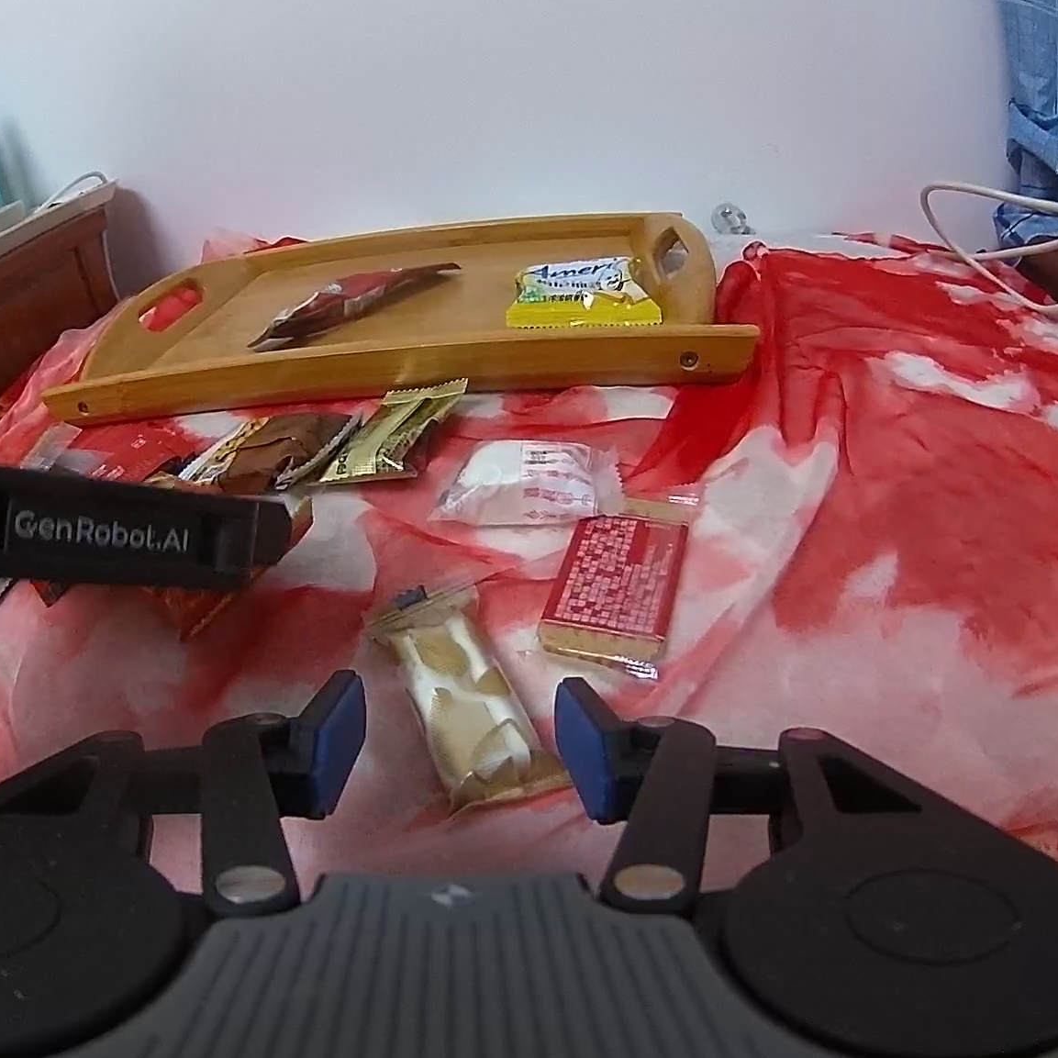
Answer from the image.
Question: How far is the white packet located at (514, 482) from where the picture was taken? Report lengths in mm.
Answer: ~225 millimetres

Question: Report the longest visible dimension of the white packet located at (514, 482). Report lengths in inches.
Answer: ~2.2 inches

